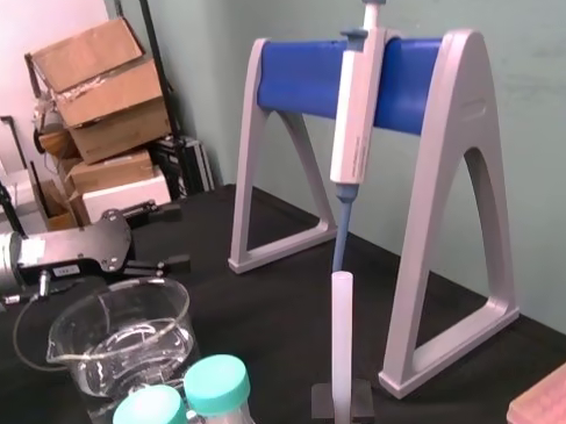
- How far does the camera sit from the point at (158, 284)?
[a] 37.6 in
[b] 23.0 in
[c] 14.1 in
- c
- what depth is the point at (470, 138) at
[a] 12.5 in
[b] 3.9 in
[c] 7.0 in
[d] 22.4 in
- a
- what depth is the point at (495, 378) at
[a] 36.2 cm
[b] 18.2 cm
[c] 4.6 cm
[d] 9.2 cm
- a
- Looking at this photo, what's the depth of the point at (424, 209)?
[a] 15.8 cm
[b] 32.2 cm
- b
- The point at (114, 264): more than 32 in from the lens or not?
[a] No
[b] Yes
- a
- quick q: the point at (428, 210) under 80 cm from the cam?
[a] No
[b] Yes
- b
